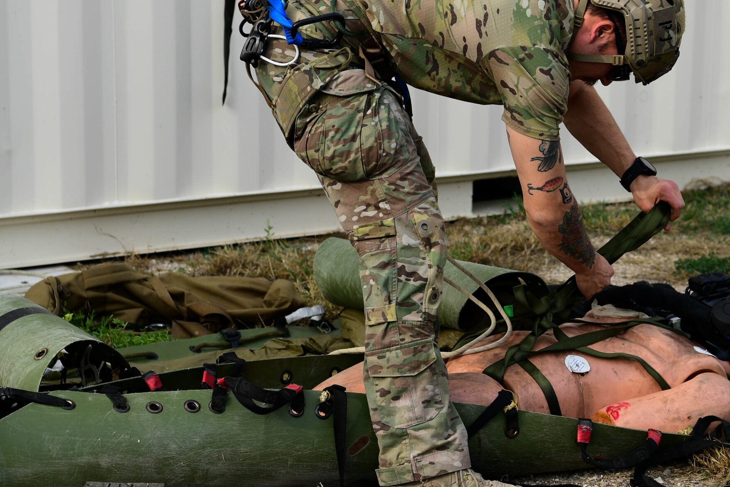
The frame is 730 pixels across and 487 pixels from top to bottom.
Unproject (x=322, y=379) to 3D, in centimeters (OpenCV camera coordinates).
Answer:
(-16, 50, 343)

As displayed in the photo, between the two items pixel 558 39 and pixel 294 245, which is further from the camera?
pixel 294 245

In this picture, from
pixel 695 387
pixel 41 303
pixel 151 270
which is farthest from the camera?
pixel 151 270

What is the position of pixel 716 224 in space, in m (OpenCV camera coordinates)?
(2.45, -0.14, 6.54)

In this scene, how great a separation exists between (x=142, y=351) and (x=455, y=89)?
1.87 m

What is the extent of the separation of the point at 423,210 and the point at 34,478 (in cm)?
131

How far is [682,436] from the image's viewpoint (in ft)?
10.0

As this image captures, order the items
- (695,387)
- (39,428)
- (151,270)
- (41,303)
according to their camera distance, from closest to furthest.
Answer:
(39,428)
(695,387)
(41,303)
(151,270)

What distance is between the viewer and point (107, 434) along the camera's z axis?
258cm

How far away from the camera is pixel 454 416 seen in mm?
2799

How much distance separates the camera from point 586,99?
132 inches

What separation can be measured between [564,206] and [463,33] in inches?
23.2

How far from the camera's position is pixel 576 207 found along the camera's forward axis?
2.84 meters

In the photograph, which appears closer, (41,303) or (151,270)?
(41,303)

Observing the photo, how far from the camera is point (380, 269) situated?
8.87ft

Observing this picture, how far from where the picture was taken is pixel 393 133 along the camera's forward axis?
8.86ft

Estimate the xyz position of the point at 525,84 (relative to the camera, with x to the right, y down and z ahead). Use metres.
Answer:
(0.45, -0.44, 2.59)

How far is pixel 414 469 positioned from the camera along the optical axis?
2701 millimetres

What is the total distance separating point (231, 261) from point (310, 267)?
0.46m

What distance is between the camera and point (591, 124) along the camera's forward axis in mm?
3399

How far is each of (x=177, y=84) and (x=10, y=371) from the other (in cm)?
292

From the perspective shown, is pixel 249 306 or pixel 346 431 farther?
pixel 249 306

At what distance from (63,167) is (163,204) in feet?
2.07
